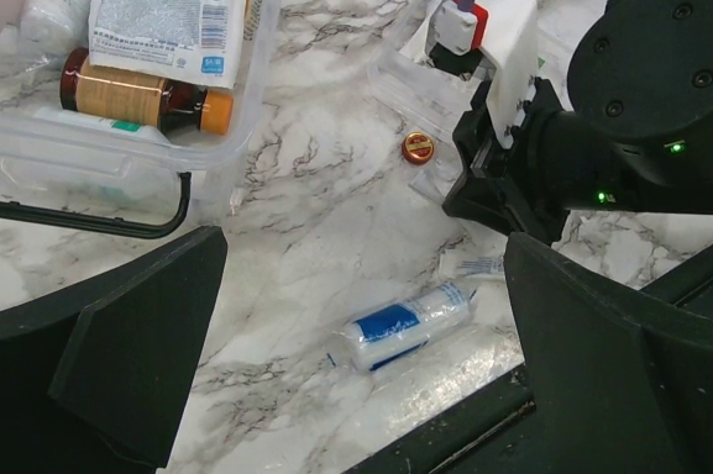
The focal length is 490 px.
The black handle would fall on which page of a book spread, right or left, if the image is printed mirrored?
Answer:
right
Where should a robot be, left or right of the brown bottle at pixel <106, 91>, to pull it away from the side edge of the picture it's nearest?
Answer:
right
Suppose a fan blew on the black handle from the side that faces the centre of the picture. Which way would it get pushed, right or left?
Answer:
left
If a perception system reported the small orange cap at pixel <219, 104>'s side relative to the gripper in the camera view with left and right swapped by a bug, which side would it report, left or right?
Answer:
right
Horizontally in the camera view, the space between the white bottle at pixel <394, 331> and the brown bottle at pixel <106, 91> lies on which side of the white bottle at pixel <394, 331>, left or right?
Answer:
left
Suppose I flip the picture like a mirror. Where does the white bottle at pixel <394, 331> land relative to the white printed packet at pixel <167, 17>: left or right?
Answer:
left
